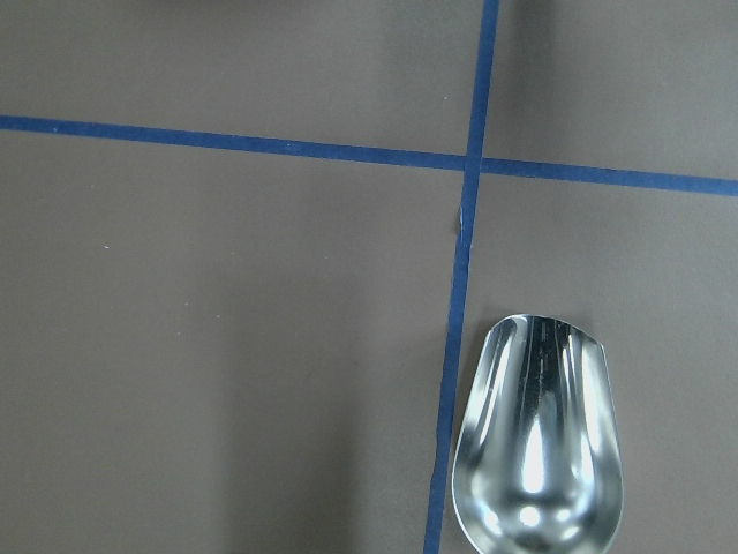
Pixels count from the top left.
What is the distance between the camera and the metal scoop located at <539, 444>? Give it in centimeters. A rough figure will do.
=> 32 centimeters, roughly.
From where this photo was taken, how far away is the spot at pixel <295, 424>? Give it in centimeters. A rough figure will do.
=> It's 35 centimeters away.
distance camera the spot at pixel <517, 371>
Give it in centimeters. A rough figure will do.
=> 33 centimeters, roughly.
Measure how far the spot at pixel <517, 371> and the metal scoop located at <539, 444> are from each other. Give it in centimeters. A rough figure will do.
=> The distance is about 5 centimeters.
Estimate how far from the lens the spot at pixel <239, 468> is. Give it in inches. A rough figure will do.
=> Approximately 14 inches.
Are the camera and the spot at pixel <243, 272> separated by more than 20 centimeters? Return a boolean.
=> True
